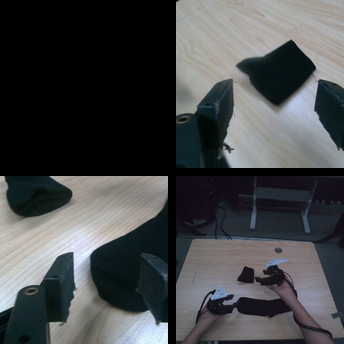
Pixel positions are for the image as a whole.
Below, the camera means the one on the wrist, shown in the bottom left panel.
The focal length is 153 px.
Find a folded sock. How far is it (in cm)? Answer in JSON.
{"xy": [35, 192], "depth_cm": 16.8}
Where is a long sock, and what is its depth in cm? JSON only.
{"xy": [155, 246], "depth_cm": 18.7}
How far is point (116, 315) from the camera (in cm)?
13.3
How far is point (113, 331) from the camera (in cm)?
12.5
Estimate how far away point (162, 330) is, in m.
0.131
